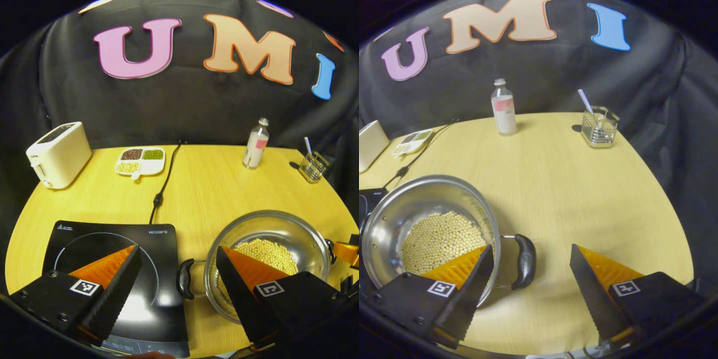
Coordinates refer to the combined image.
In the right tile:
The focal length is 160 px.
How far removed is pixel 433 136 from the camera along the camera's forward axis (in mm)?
448

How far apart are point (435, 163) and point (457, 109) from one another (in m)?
0.31

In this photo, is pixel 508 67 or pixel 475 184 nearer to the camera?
pixel 475 184

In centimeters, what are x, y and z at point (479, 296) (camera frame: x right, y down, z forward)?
(-4.2, 9.6, 8.1)

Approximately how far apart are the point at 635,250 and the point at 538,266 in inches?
6.29

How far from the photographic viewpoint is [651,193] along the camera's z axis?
0.946 ft

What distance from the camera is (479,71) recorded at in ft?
1.37

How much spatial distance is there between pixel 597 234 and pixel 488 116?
583mm

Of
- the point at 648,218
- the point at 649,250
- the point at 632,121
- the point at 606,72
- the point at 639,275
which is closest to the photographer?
the point at 639,275

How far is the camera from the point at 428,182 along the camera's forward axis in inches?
8.52

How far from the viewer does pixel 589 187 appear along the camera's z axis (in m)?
0.30

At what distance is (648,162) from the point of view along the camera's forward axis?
0.75 meters

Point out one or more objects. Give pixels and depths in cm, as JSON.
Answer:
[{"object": "wooden table", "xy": [562, 190], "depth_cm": 29.8}]

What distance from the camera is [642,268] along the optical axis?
17.7 centimetres

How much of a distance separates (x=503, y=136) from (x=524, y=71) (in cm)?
29.0

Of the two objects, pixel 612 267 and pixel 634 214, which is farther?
pixel 634 214

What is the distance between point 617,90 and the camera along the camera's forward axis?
0.50 m

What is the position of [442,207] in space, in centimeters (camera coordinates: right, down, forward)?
(-16.9, 5.4, 24.3)
